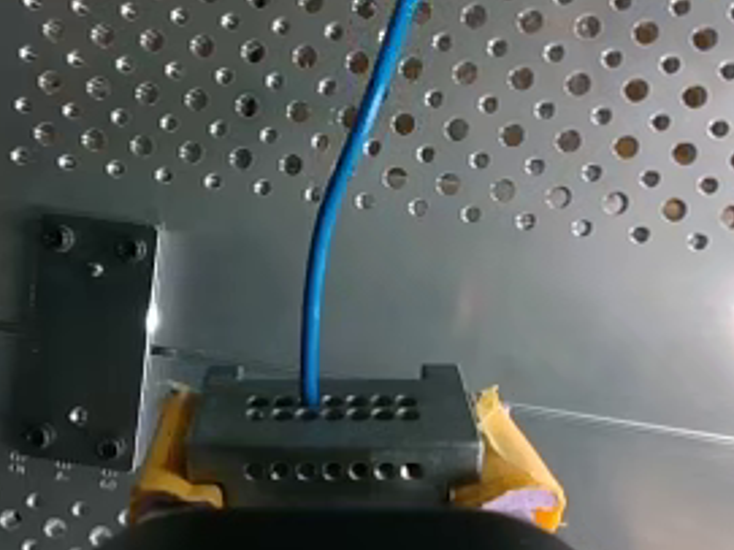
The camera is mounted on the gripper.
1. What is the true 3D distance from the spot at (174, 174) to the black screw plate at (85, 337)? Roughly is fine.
7 cm
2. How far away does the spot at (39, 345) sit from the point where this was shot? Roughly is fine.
32 cm
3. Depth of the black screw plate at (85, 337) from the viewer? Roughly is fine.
32 cm
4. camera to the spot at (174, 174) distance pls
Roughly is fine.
32 cm
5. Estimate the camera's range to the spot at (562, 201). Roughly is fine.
31 cm
